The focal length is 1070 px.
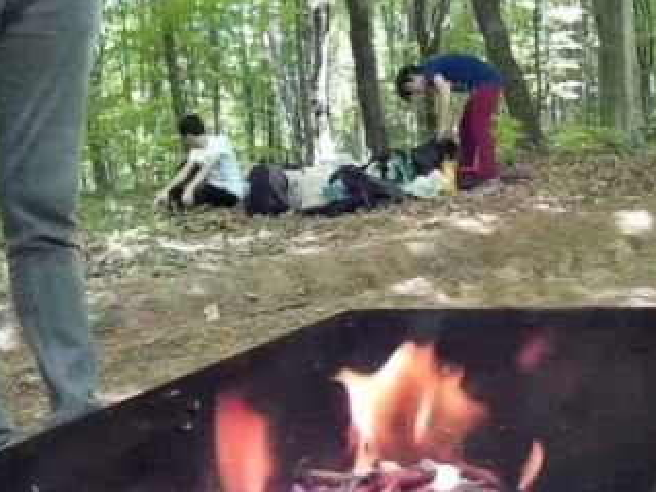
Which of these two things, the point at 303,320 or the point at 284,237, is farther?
the point at 284,237

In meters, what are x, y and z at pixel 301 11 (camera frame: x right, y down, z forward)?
(-0.43, -4.10, 19.40)

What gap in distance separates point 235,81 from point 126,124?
5193mm

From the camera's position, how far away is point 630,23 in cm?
957

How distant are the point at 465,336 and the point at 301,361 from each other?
383mm

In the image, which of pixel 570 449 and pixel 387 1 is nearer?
pixel 570 449

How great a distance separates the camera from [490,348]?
8.06 feet

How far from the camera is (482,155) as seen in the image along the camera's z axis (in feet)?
27.7

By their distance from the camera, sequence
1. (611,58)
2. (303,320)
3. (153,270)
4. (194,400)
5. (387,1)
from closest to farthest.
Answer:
(194,400)
(303,320)
(153,270)
(611,58)
(387,1)

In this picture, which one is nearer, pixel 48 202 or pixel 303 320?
pixel 48 202

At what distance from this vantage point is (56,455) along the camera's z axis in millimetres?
1907

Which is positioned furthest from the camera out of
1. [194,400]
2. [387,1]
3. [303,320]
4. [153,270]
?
[387,1]

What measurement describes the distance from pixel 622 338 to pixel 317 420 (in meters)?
0.72

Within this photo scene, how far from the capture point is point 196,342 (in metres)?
4.76

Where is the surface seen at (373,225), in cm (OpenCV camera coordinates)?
(31, -13, 712)

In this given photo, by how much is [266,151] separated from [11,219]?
13.7m

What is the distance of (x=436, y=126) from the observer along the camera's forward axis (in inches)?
364

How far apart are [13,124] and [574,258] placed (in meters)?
3.94

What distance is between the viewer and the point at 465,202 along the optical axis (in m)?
7.41

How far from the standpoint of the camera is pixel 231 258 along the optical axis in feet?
21.2

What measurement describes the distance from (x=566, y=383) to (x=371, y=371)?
1.53 ft

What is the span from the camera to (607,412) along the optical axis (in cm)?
240

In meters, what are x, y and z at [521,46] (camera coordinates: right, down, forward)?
(4.28, -4.39, 23.70)
